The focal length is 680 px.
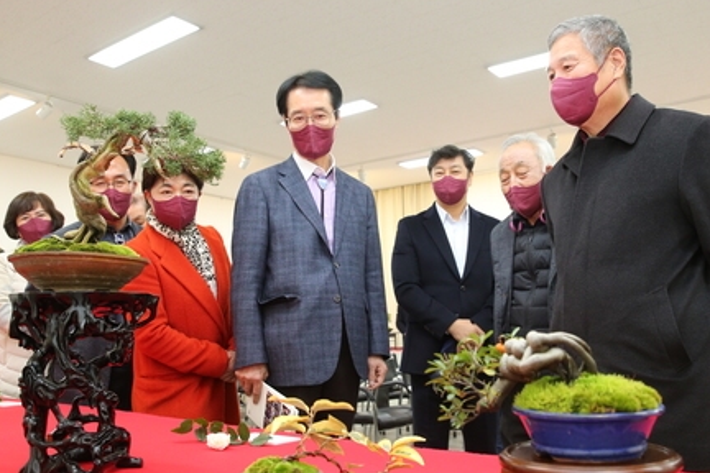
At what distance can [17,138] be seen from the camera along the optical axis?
8492 millimetres

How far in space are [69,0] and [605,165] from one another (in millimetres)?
4481

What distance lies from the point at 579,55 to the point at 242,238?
3.84 feet

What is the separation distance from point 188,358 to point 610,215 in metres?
1.27

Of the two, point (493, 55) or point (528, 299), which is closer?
point (528, 299)

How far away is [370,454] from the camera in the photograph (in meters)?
1.30

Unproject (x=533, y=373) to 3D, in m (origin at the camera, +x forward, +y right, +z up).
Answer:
(0.72, 0.19, -0.15)

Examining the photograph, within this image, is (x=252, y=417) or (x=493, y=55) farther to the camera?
(x=493, y=55)

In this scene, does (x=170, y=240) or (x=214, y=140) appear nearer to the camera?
(x=170, y=240)

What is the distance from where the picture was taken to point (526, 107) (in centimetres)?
734

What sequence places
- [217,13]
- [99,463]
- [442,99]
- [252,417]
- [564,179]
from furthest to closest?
[442,99], [217,13], [252,417], [564,179], [99,463]

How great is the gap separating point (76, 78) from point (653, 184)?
604 centimetres

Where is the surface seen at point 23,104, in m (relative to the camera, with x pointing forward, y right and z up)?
(7.21, -3.39, 1.35)

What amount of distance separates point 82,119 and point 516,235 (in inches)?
64.1

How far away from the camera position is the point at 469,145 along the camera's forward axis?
29.3ft

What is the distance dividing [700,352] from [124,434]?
114cm

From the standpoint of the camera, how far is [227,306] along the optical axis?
7.68 feet

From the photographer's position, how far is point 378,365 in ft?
7.29

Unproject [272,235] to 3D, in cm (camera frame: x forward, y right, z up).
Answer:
(222, -27, 0)

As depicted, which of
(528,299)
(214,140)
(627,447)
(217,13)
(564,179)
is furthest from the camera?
(214,140)

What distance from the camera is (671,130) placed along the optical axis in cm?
144

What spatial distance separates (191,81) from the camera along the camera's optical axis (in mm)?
6431

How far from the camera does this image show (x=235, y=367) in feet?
6.83
